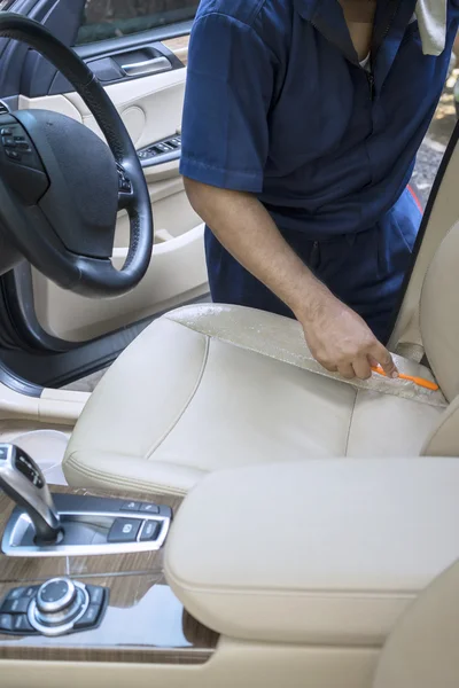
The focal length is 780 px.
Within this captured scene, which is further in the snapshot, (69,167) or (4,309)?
(4,309)

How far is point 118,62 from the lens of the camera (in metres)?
1.80

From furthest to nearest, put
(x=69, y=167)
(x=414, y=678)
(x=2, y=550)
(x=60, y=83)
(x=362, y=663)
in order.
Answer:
1. (x=60, y=83)
2. (x=69, y=167)
3. (x=2, y=550)
4. (x=362, y=663)
5. (x=414, y=678)

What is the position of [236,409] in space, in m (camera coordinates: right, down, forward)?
(0.01, 0.09, 1.04)

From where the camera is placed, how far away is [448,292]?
1045 mm

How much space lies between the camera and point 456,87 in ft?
3.93

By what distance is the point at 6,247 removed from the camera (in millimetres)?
981

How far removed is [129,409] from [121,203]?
1.08 ft

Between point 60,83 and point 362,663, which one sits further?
point 60,83

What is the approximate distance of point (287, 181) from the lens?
1226 millimetres

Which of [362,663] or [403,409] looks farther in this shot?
[403,409]

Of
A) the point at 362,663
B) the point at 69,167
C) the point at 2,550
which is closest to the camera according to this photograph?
the point at 362,663

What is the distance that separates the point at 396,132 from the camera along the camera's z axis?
122 centimetres

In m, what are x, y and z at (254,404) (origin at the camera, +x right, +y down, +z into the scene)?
(0.03, 0.08, 1.06)

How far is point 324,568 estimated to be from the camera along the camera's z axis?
62cm

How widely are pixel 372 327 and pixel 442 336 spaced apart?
38cm

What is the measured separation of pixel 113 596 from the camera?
0.75 m

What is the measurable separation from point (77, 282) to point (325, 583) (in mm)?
526

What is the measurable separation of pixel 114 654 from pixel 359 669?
8.5 inches

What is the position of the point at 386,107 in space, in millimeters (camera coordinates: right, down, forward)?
(238, -360, 1191)

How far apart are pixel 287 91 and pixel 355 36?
13 centimetres

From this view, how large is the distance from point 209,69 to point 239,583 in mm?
707

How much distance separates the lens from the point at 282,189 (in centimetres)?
124
